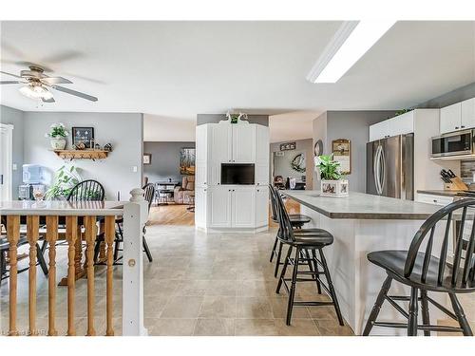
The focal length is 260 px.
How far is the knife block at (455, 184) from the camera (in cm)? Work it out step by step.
Edge pixels: (444, 185), (467, 186)
Real size: about 32.2 cm
Apparent size = sqrt((467 - 444)^2 + (186 - 185)^2) = 23 px
Distance = focal length * real size / apparent size = 260 * 32.2 / 23 = 364.0 cm
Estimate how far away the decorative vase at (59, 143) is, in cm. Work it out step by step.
Edge pixels: (50, 143), (66, 143)
Real size: about 30.5 cm
Apparent size = 66 - 50 = 16 px
Distance = focal length * real size / apparent size = 260 * 30.5 / 16 = 495.6 cm
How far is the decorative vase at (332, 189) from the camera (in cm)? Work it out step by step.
Edge pixels: (320, 188), (348, 188)
Real size: about 27.3 cm
Apparent size = 348 - 320 = 28 px
Distance = focal length * real size / apparent size = 260 * 27.3 / 28 = 253.5 cm
